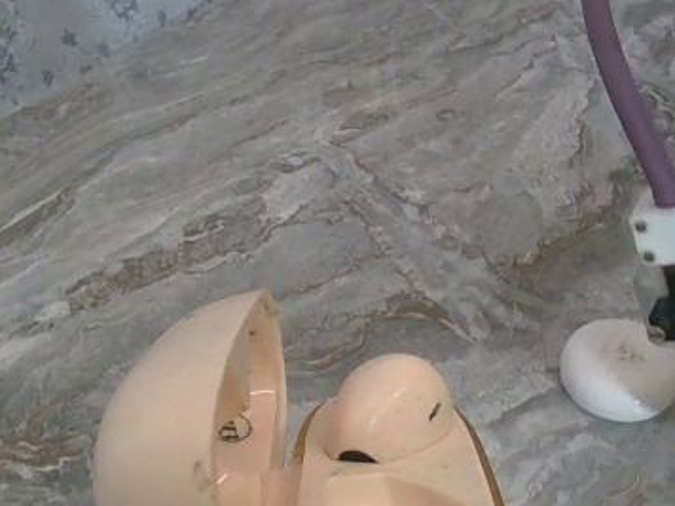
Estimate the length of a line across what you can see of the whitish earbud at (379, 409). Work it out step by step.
True span ≈ 1.4 cm
Edge pixels: (334, 409), (452, 409)
Span in pixels = 452 − 334 = 118 px
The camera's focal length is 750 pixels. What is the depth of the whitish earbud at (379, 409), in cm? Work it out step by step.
Distance = focal length × true span ÷ span in pixels = 750 × 1.4 ÷ 118 = 8.9 cm
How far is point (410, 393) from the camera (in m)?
0.088
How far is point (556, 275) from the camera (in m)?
0.373
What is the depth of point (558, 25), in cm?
56.4
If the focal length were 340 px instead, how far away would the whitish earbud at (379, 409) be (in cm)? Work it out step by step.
Distance = focal length × true span ÷ span in pixels = 340 × 1.4 ÷ 118 = 4.0 cm
